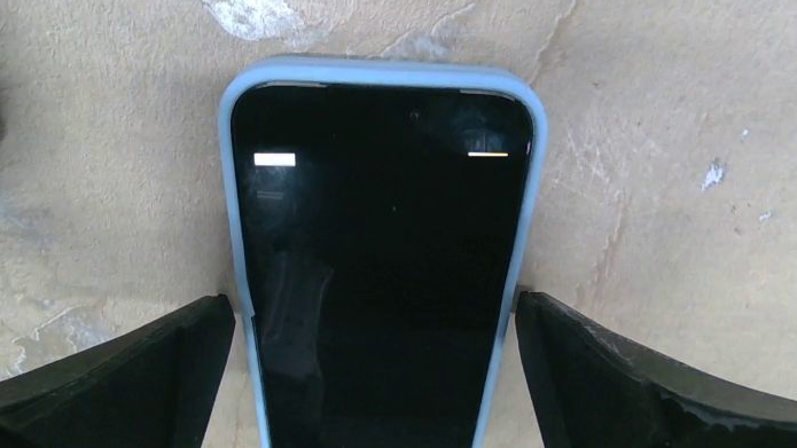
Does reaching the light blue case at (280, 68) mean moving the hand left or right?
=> Pretty sure it's left.
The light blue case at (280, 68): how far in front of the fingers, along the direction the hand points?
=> Roughly 17 millimetres ahead of the tips.
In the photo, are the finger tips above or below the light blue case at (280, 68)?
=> The finger tips appear below the light blue case at (280, 68) in the photo.
